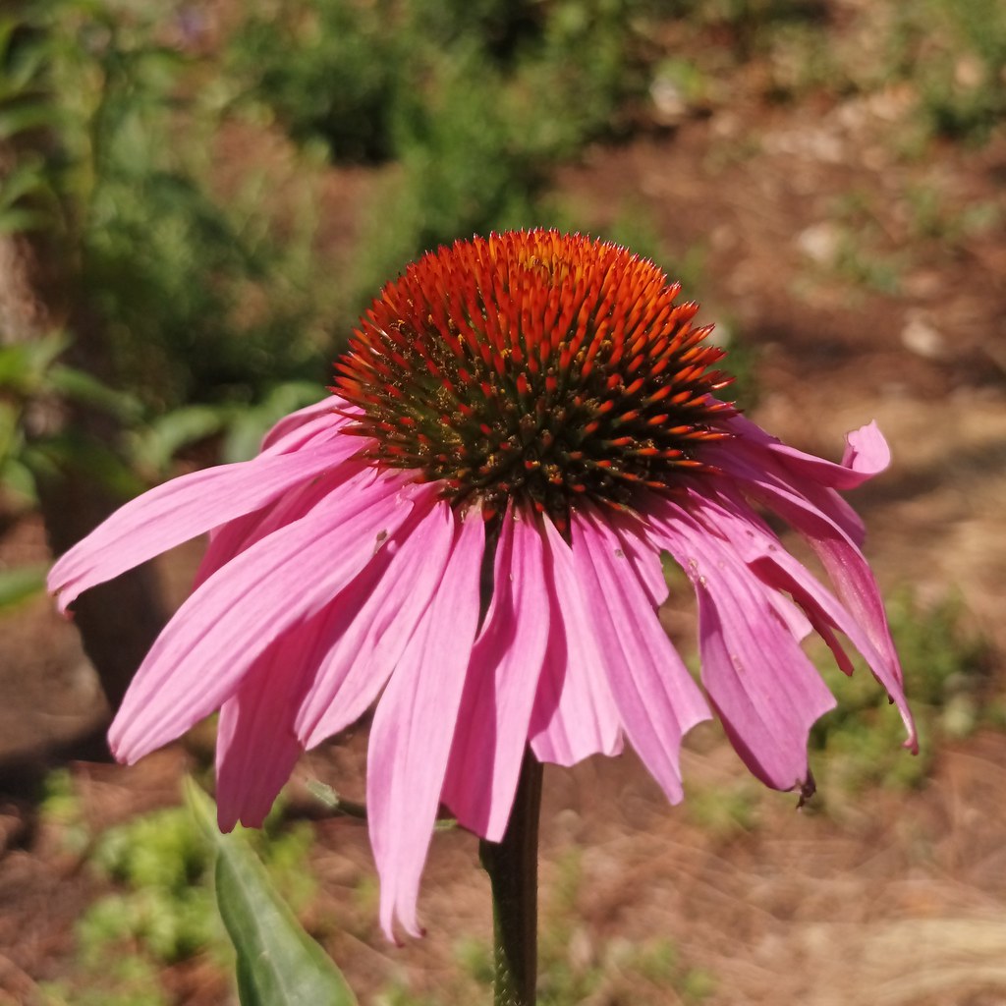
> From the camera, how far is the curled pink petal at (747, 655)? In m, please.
0.16 m
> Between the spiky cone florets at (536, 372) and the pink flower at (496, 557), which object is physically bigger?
the pink flower
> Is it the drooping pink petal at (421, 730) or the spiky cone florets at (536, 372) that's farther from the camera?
the spiky cone florets
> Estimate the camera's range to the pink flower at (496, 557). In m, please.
0.16 m
